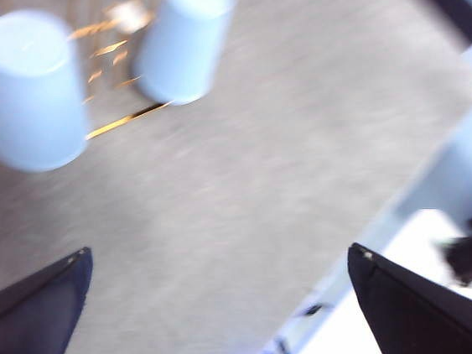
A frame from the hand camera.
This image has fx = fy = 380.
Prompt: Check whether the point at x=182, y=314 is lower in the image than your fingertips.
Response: yes

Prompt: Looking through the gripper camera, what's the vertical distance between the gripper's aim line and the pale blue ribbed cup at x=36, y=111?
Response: up 1.9 centimeters

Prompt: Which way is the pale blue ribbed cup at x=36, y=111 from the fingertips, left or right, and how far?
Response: left 14.1 centimeters

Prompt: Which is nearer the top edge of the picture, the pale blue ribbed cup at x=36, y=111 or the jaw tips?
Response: the pale blue ribbed cup at x=36, y=111

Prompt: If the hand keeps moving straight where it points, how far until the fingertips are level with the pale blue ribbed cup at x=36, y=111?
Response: 17.7 centimeters

